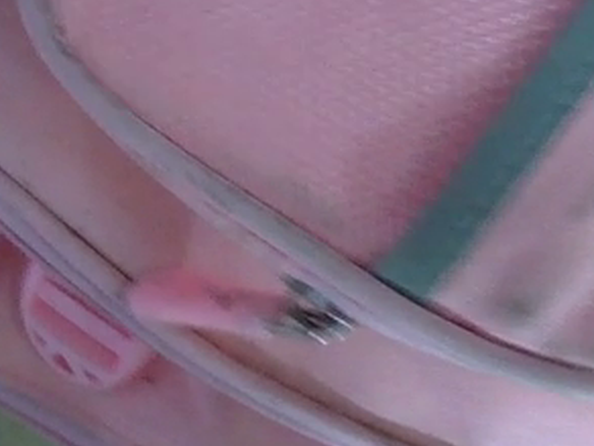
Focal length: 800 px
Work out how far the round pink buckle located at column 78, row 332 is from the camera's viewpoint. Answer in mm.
I'd say 176 mm.
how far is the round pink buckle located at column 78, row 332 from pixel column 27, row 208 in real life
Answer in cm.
~3.5 cm
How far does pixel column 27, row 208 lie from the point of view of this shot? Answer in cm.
Around 15.4 cm.
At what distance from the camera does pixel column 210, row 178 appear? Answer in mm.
Close to 124 mm.
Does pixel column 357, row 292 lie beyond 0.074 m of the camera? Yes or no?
Yes
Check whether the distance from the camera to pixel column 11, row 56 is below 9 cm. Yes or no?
No
